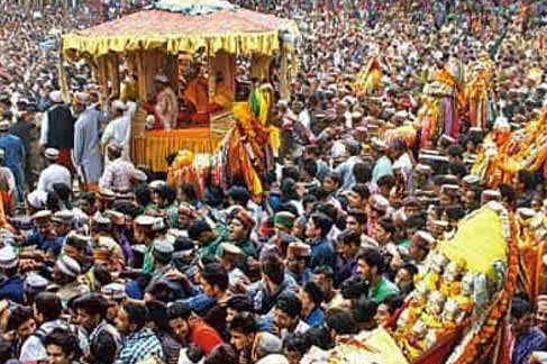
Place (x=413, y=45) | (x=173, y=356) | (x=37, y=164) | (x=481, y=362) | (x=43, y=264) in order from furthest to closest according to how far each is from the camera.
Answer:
(x=413, y=45), (x=37, y=164), (x=43, y=264), (x=173, y=356), (x=481, y=362)

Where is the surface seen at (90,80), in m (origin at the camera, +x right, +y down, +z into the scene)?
(-3.22, -1.79, 16.05)

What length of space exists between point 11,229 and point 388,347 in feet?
14.3

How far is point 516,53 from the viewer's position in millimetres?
19228

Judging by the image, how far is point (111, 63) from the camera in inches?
491

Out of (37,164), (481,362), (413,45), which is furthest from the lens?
(413,45)

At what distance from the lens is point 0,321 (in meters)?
5.16

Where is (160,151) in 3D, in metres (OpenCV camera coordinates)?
(-1.48, -0.40, 11.89)

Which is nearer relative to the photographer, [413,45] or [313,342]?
[313,342]

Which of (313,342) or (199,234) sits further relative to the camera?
(199,234)

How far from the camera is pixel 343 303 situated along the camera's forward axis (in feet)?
17.0

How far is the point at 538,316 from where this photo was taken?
4.86 metres

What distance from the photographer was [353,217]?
258 inches

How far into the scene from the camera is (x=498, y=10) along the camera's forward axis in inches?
1078

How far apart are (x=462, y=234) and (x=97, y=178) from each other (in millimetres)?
7641

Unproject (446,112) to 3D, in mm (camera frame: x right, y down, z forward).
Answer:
(2123, -848, 11144)

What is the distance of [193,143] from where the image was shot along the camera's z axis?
1184 cm

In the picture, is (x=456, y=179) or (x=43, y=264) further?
(x=456, y=179)

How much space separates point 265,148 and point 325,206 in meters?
3.09

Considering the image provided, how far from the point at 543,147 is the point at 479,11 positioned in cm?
2002

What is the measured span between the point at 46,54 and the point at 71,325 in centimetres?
1661

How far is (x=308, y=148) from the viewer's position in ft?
35.3

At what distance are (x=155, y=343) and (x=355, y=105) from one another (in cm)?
881
